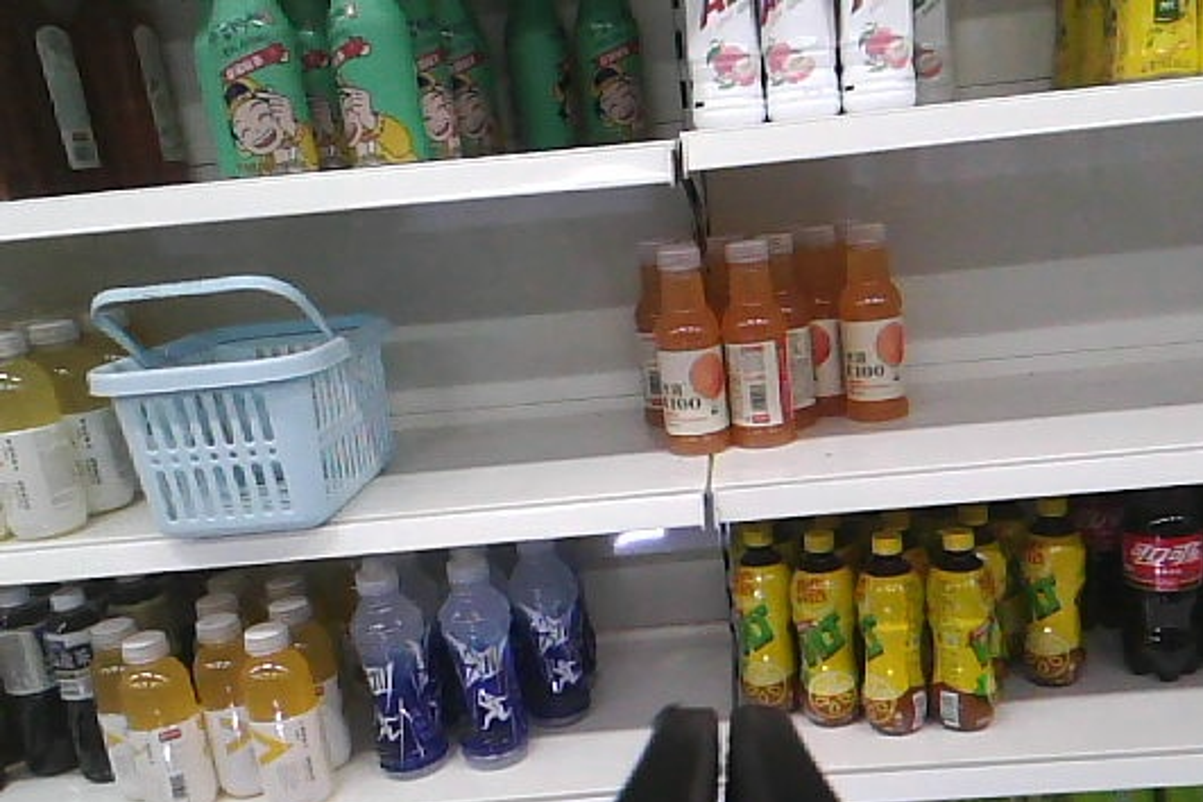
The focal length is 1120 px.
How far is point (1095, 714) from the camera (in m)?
1.128
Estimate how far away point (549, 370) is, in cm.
130.7
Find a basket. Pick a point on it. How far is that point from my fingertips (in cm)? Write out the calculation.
Where the fingertips would meet: at (721, 789), depth ≈ 12.0 cm
Basket: at (248, 406), depth ≈ 93.2 cm
Ahead = object depth − fingertip depth = 93.2 − 12.0 = 81.2 cm
Right of the fingertips ≈ -38.9 cm
Down from the fingertips ≈ -11.5 cm
Total distance = √(ahead² + right² + down²) = √(81.2² + (-38.9)² + (-11.5)²) = 90.8 cm
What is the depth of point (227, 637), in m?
1.109
